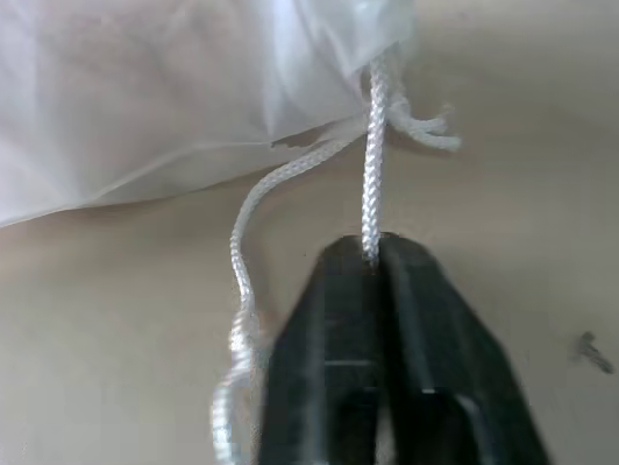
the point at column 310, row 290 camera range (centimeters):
7.8
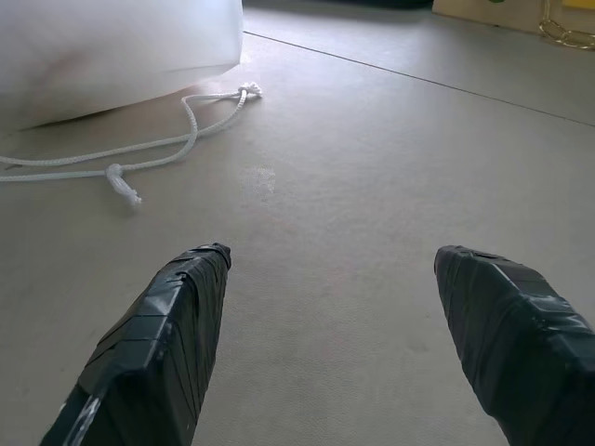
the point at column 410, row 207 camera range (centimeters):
18.2
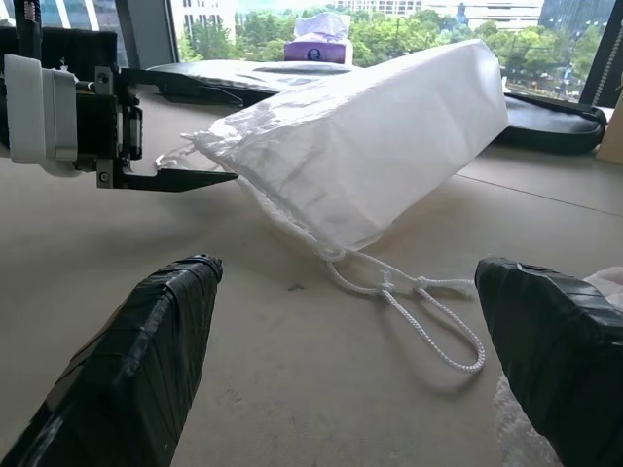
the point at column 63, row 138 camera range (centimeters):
19.0
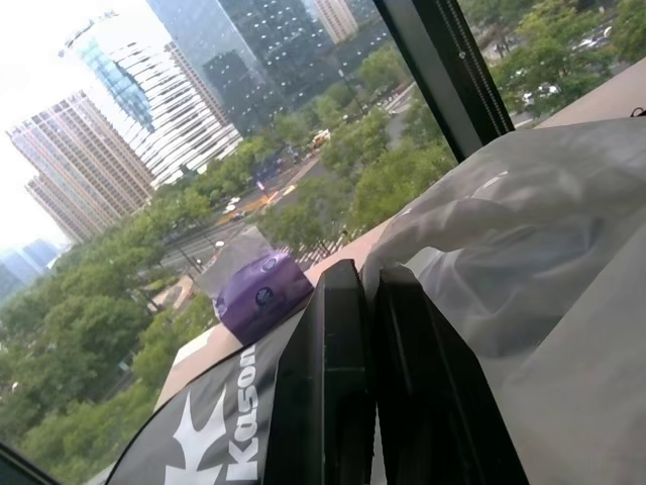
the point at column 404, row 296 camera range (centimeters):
7.7
